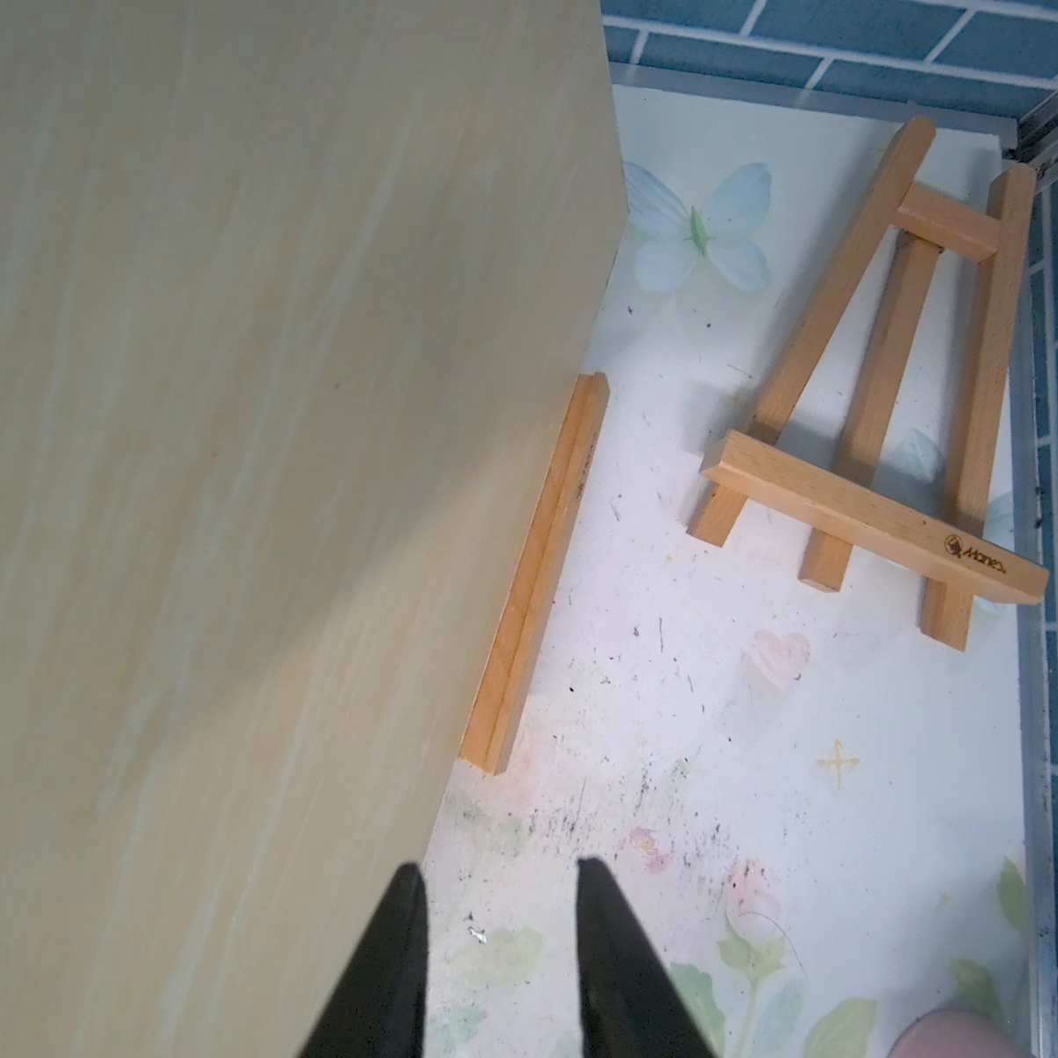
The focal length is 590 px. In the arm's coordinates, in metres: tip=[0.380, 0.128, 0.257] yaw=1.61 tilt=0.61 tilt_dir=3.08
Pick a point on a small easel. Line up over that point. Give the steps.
Small easel: at (852, 516)
Where the gripper would land: (461, 726)
Offset right in the image ≈ 0.212 m
Offset up in the image ≈ 0.103 m
Image right, in the arm's axes = (cos(yaw), sin(yaw)) = (cos(1.61), sin(1.61)) = (-0.039, 0.999)
Image up, in the arm's axes = (-sin(yaw), cos(yaw)) = (-0.999, -0.039)
Move = offset right × image right + offset up × image up = 0.212 × (-0.039, 0.999) + 0.103 × (-0.999, -0.039) = (-0.111, 0.208) m
Target = tip + move = (0.380, 0.128) + (-0.111, 0.208) = (0.269, 0.336) m
Distance to move = √((-0.111)² + 0.208²) = 0.236 m
Lined up before moving (within 0.02 m)? 0.236 ≥ 0.02, so no
